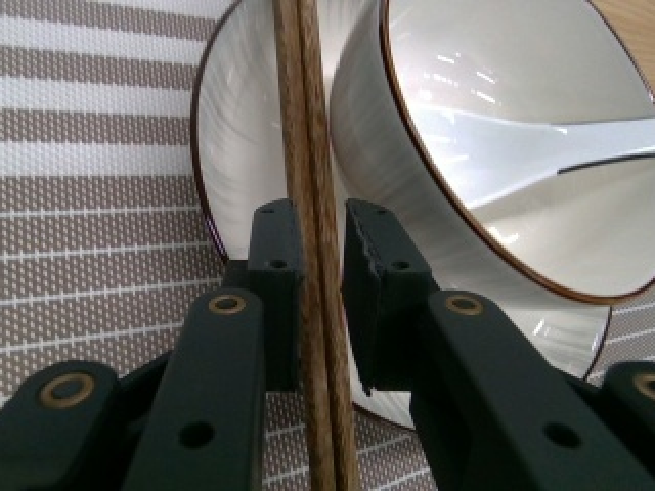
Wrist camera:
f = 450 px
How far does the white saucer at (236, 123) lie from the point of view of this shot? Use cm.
14.8 cm
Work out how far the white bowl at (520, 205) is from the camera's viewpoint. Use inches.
6.9 in
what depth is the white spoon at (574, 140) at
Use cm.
15.5 cm
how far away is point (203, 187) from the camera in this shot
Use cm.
11.7 cm
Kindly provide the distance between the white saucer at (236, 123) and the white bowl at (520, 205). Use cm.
11.1 cm
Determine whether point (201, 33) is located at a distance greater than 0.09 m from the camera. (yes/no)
yes
